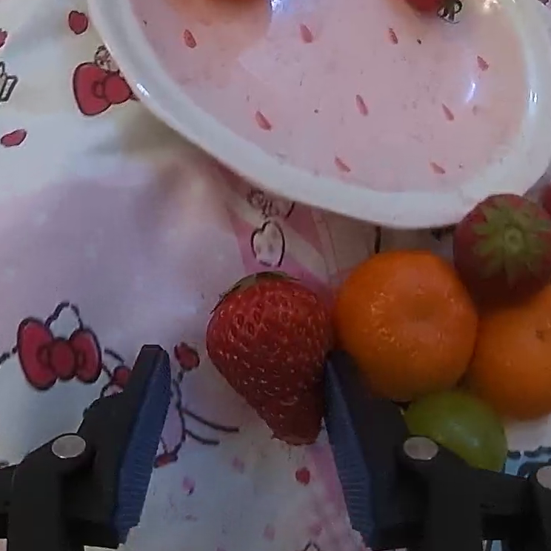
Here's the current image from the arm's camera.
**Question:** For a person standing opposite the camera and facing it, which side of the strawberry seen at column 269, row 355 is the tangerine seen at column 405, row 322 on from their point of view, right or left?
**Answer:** left

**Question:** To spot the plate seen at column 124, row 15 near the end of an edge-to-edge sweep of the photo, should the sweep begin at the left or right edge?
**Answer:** right

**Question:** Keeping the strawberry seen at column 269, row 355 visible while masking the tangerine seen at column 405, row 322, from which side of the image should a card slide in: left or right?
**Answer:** right

